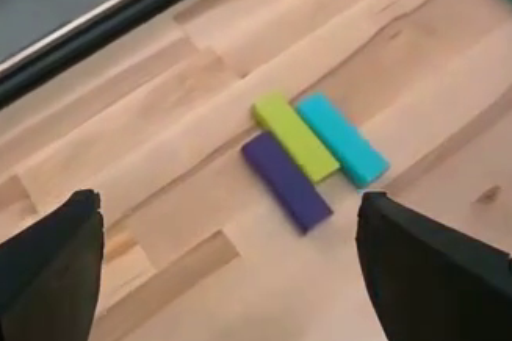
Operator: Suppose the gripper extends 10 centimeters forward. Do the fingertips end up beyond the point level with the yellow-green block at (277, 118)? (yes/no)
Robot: no
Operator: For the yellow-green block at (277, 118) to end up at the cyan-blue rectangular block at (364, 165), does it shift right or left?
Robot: right
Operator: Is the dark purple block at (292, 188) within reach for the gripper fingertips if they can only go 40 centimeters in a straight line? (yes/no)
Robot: yes
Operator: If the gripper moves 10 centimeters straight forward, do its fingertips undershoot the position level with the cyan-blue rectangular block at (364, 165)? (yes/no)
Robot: yes
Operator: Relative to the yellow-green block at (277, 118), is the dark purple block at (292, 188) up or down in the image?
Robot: down
